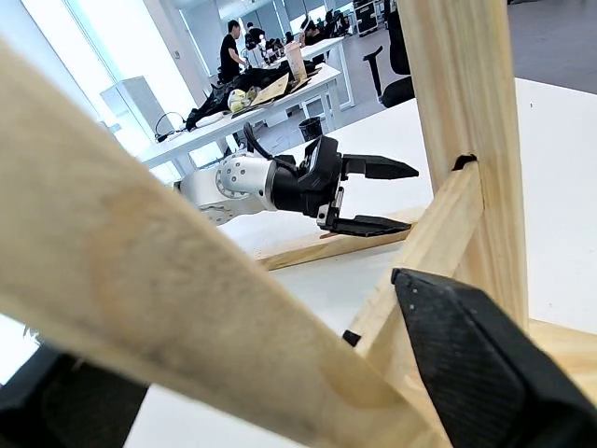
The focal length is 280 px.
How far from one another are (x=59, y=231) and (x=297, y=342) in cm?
5.4

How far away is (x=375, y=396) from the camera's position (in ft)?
0.255

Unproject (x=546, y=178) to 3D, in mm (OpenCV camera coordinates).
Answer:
(274, -77, 306)

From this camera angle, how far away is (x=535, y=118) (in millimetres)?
399

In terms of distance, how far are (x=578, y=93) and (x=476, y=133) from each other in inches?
17.53

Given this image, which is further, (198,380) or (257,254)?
(257,254)

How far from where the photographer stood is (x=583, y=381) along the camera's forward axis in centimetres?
16.7

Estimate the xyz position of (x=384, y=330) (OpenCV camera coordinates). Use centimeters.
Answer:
(3.0, 2.7, 9.3)

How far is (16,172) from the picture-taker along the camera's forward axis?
0.150 ft

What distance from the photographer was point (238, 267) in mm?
66

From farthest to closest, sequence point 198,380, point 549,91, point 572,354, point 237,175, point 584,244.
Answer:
point 549,91
point 237,175
point 584,244
point 572,354
point 198,380

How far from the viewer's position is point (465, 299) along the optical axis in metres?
0.066

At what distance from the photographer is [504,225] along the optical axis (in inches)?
5.90

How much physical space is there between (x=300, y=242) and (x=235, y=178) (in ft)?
0.358

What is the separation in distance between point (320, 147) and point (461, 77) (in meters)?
0.146

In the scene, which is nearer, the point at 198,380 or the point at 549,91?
the point at 198,380

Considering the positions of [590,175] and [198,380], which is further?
[590,175]

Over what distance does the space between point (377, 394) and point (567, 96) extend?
0.566 meters

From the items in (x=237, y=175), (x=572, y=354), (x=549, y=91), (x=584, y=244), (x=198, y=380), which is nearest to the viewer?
(x=198, y=380)

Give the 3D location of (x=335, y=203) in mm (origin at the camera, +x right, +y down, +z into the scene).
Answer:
(44, -47, 294)

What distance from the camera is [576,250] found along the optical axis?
9.14 inches

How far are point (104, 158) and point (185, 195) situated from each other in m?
0.306

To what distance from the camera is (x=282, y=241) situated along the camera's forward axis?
416 millimetres
